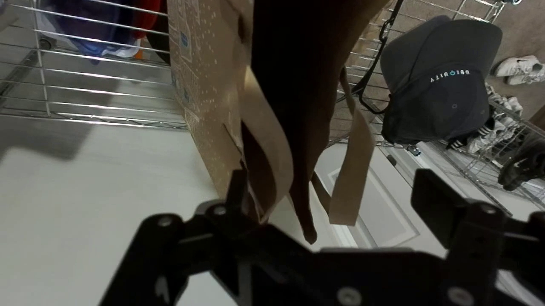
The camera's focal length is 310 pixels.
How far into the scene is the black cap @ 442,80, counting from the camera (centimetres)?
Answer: 54.4
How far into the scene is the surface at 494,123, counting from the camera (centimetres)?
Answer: 169.8
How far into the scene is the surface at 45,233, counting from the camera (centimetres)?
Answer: 42.0
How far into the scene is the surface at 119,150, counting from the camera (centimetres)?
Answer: 55.8
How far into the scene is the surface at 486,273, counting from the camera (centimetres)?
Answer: 7.7
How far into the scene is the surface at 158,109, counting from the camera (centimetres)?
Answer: 67.7
